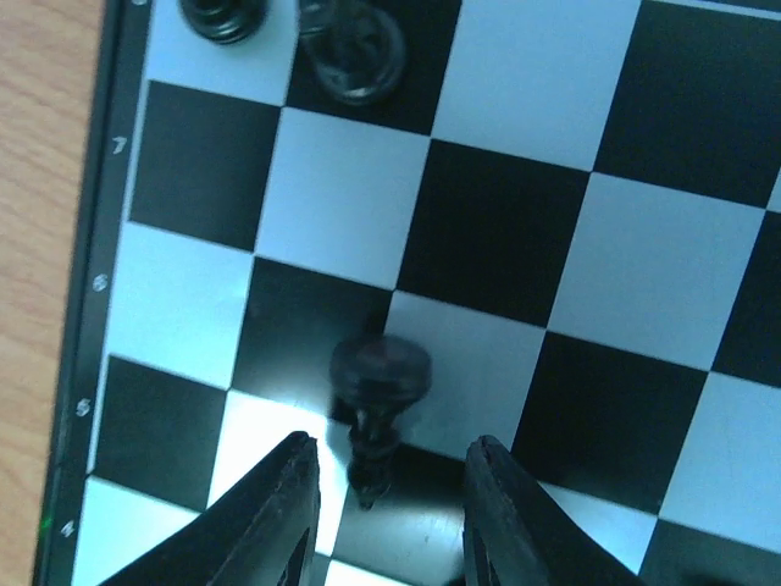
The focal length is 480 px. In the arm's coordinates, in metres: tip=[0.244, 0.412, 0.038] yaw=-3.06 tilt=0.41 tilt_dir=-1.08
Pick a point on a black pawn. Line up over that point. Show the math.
Black pawn: at (381, 372)
Going straight down, the gripper lands at: (397, 453)
Gap right in the picture ≈ 0.000 m
Gap up in the picture ≈ 0.019 m
Picture right, in the arm's axes = (cos(yaw), sin(yaw)) = (cos(-3.06), sin(-3.06)) = (-0.997, -0.082)
Picture up, in the arm's axes = (-sin(yaw), cos(yaw)) = (0.082, -0.997)
Move = gap right × picture right + gap up × picture up = 0.000 × (-0.997, -0.082) + 0.019 × (0.082, -0.997) = (0.002, -0.019) m
Goal = tip + move = (0.244, 0.412) + (0.002, -0.019) = (0.246, 0.393) m
Distance to move = √(0.002² + (-0.019)²) = 0.019 m
Lined up before moving (within 0.02 m)? 0.019 < 0.02, so yes
